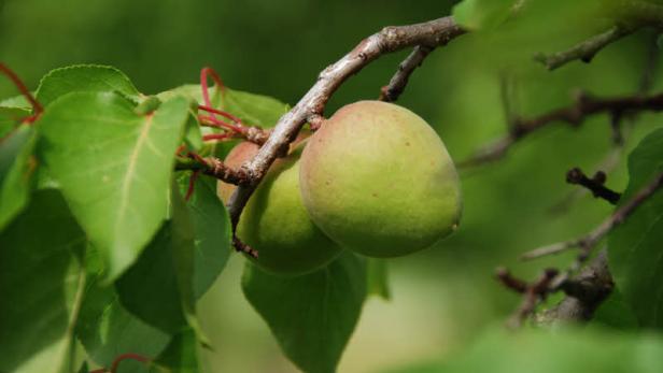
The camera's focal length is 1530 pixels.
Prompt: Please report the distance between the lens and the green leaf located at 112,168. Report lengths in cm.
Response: Approximately 35.5 cm.

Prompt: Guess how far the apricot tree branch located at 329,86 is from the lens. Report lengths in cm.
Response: 41.2 cm.

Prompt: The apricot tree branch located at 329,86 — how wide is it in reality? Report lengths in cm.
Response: Best guess: 0.6 cm.

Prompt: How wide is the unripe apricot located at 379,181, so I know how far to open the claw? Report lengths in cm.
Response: Something like 3.7 cm.

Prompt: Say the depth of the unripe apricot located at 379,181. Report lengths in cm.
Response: About 37.5 cm.

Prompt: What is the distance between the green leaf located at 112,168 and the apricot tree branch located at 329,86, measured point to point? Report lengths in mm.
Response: Approximately 79 mm.

